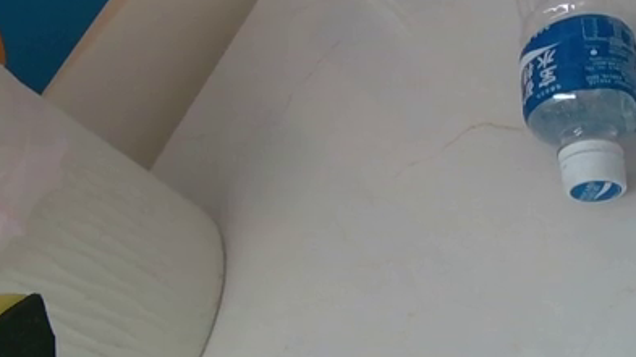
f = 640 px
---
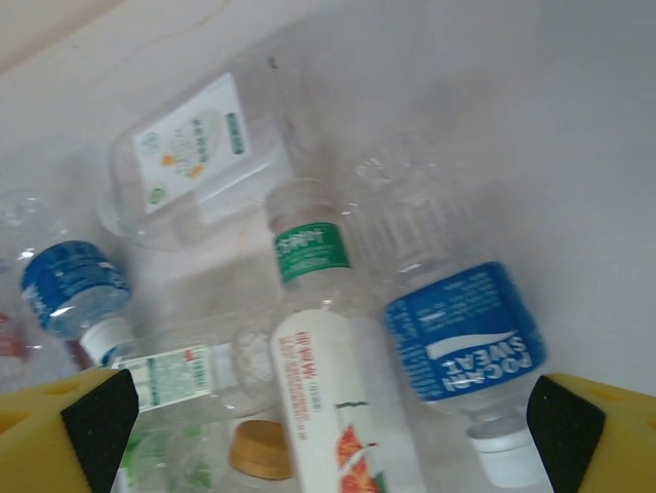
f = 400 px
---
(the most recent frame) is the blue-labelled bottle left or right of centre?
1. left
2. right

1

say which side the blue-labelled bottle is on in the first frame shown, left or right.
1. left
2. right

2

